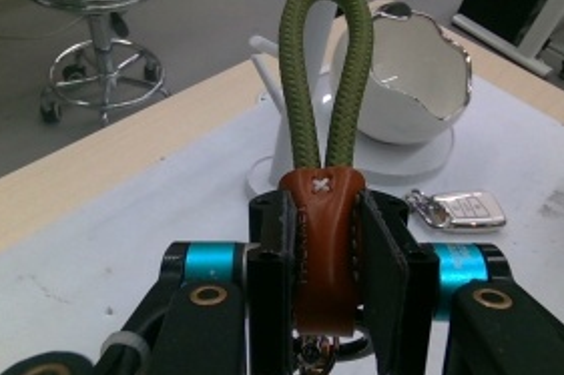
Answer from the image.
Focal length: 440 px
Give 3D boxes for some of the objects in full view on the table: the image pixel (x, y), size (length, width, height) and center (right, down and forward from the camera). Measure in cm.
silver car key: [446, 211]; [8.5, 3.7, 1.6]; [15.6, 2.4, 39.3] cm

